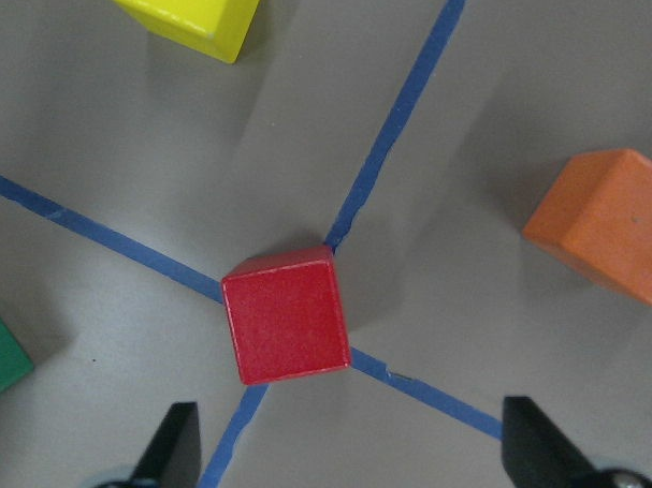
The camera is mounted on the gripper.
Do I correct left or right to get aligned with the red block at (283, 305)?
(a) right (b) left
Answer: b
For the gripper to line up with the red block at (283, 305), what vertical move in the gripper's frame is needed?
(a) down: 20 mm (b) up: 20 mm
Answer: b
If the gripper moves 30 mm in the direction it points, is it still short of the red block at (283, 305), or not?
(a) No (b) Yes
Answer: b
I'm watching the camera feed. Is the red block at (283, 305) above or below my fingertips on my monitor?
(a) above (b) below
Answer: a
